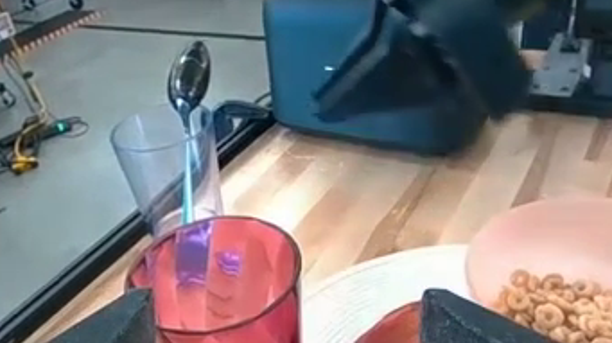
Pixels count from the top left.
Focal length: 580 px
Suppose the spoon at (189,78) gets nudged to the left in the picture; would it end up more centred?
no
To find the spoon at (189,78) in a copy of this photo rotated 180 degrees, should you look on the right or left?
right
